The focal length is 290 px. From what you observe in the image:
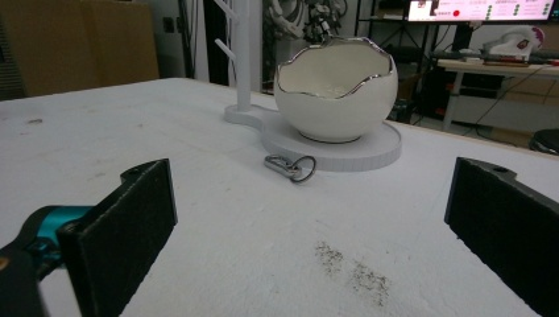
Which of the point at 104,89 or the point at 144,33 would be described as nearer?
the point at 104,89

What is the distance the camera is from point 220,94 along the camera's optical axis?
586 mm

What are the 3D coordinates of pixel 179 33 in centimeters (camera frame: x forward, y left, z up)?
(224.2, 77.5, 98.7)

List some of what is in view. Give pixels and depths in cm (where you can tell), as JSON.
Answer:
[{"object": "small metal key ring clip", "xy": [292, 165]}, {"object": "white branched post", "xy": [240, 53], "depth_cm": 39.5}, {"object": "white eggshell-shaped bowl", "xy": [335, 93]}]

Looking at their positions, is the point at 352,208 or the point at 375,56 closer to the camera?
the point at 352,208

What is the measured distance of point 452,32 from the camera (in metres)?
2.528

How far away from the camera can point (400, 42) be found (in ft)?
9.732

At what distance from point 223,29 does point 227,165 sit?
1554mm

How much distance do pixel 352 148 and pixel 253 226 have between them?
15.0cm

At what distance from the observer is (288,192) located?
25.2 cm

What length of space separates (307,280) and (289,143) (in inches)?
6.90

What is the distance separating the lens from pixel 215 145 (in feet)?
1.132

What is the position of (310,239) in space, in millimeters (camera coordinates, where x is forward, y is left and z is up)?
(196, -22, -55)

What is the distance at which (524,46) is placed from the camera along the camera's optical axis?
53.22 inches

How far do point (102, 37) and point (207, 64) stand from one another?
0.724 m

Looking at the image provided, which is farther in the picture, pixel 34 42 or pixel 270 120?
pixel 34 42

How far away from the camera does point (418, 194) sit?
250 mm

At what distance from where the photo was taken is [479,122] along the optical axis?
160.5 centimetres
